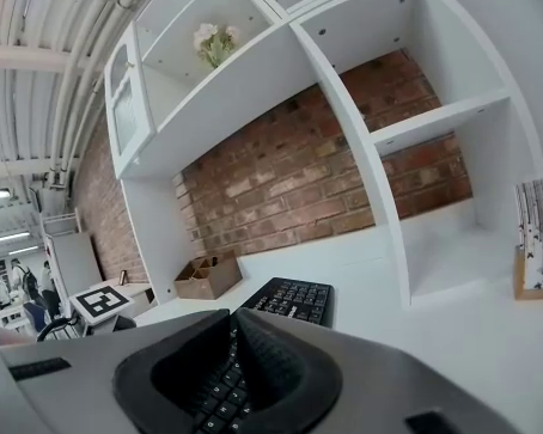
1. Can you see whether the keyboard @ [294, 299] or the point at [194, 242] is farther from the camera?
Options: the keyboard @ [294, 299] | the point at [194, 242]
the point at [194, 242]
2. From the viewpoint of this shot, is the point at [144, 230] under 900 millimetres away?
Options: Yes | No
Yes
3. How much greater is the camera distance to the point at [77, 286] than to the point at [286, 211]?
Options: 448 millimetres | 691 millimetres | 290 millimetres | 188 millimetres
691 millimetres
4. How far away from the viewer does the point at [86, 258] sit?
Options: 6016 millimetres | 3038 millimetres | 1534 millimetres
1534 millimetres
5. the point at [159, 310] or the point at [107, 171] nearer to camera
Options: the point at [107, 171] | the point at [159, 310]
the point at [159, 310]
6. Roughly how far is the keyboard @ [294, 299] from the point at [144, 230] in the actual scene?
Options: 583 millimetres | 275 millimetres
583 millimetres
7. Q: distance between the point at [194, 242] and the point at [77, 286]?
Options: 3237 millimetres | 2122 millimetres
2122 millimetres
